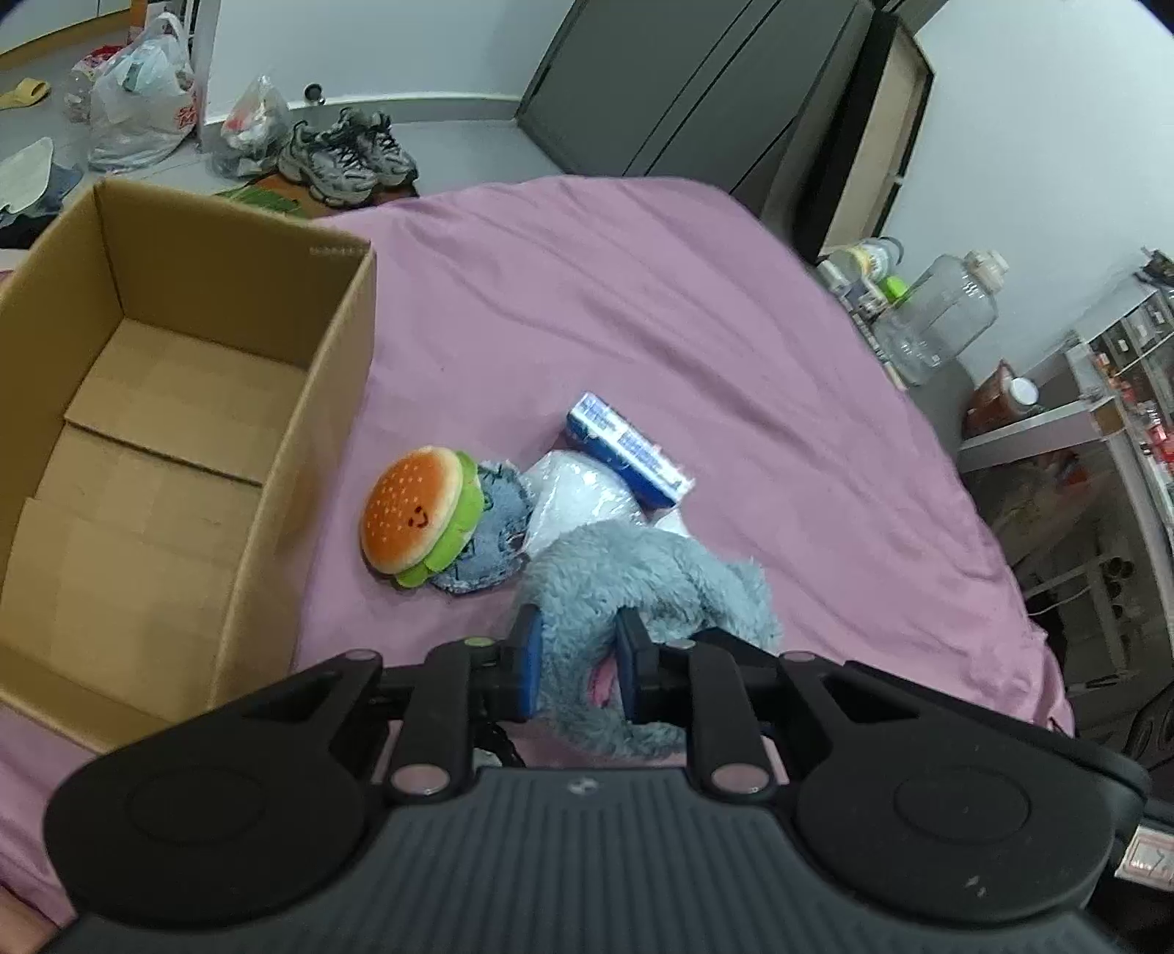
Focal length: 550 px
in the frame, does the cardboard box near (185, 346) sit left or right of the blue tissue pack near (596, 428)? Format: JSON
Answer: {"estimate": "left"}
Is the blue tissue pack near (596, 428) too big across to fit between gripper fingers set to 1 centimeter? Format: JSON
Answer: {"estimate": true}
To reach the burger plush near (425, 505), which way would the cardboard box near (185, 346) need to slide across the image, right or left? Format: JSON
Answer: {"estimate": "right"}
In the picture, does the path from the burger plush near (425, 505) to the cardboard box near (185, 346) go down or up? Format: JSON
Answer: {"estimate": "up"}
